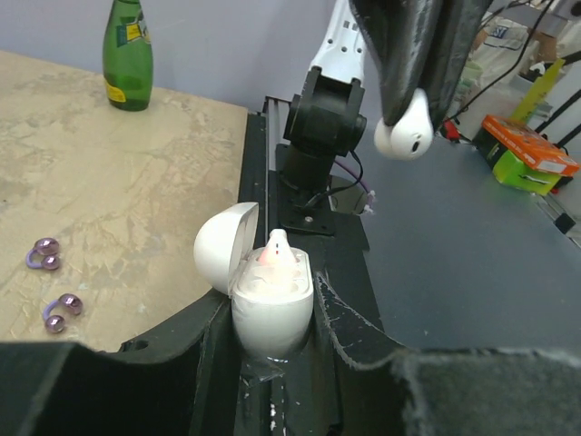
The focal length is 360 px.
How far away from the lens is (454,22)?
0.334 feet

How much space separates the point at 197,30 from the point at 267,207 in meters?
0.378

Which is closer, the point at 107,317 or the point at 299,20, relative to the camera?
the point at 107,317

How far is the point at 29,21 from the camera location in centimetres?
58.6

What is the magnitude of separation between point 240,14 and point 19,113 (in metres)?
0.371

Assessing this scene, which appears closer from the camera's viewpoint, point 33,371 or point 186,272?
point 33,371

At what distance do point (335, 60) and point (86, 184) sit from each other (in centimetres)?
31.0

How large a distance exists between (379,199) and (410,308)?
0.195 m

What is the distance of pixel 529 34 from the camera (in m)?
0.649

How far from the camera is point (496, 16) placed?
63.3 cm

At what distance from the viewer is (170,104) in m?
0.591

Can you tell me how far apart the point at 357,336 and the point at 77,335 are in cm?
26.9

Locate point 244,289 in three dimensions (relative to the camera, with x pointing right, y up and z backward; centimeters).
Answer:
(-1.4, -1.9, -9.8)

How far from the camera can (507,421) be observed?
1.24 inches

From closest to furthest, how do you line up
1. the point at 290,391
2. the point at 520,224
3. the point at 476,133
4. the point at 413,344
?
the point at 290,391 < the point at 413,344 < the point at 520,224 < the point at 476,133

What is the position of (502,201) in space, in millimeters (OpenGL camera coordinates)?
(370, 35, -631)

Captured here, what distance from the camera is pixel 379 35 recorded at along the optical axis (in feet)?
0.437

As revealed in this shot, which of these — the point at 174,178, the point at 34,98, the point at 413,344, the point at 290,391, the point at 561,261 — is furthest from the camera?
the point at 561,261

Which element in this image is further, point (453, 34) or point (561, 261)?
point (561, 261)

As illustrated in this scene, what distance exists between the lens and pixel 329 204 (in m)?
0.473

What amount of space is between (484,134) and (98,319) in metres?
0.793

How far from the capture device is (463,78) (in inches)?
28.52

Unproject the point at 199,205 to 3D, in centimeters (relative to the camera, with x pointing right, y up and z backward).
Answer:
(-11.5, 1.8, -41.8)
